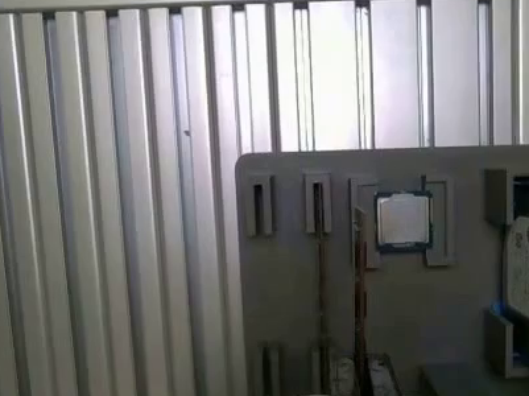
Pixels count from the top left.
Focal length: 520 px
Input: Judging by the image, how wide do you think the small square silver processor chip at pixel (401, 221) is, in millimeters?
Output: My estimate is 36 mm.
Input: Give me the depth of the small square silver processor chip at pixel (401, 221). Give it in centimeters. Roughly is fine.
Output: The depth is 32 cm.
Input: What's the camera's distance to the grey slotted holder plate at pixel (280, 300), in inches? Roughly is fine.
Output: Depth: 13 in.
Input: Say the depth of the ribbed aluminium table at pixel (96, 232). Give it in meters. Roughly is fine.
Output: 0.34 m.
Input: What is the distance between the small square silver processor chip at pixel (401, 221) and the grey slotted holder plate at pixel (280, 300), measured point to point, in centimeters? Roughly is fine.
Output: I'd say 9 cm.
